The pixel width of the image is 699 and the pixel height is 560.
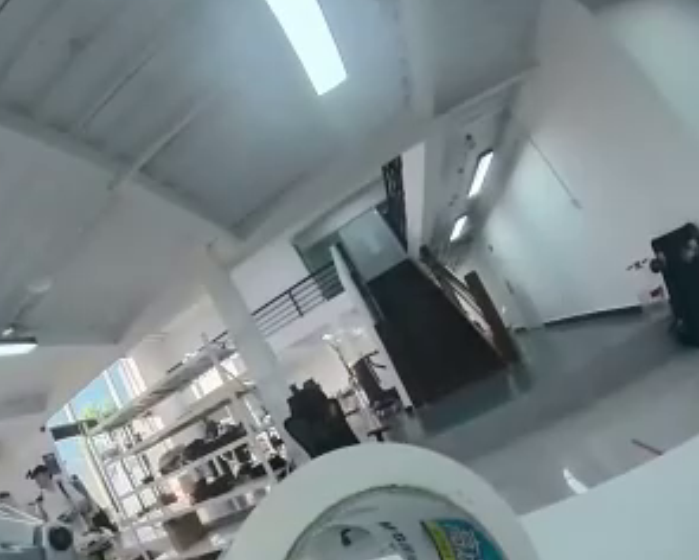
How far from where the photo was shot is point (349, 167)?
3.238 m

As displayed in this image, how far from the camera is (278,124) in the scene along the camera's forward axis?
8.342ft

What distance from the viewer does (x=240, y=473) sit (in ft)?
9.211

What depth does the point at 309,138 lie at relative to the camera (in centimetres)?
288.3

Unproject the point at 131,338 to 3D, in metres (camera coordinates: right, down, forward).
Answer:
(-2.295, 0.513, 3.340)

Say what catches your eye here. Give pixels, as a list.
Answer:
- roll [368, 554]

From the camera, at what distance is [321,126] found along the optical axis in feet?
9.352

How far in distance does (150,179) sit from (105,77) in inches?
31.02

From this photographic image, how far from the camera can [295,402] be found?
8.133 feet

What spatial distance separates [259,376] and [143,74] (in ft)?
7.796

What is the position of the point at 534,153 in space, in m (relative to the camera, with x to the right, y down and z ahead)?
(1.960, -1.393, 3.956)

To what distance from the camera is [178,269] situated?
129.56 inches

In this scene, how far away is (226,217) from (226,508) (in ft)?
9.996

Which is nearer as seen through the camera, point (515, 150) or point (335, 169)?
point (335, 169)

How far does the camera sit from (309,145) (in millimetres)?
2964

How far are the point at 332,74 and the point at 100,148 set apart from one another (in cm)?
126.9

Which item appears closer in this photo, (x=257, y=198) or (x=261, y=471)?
(x=261, y=471)
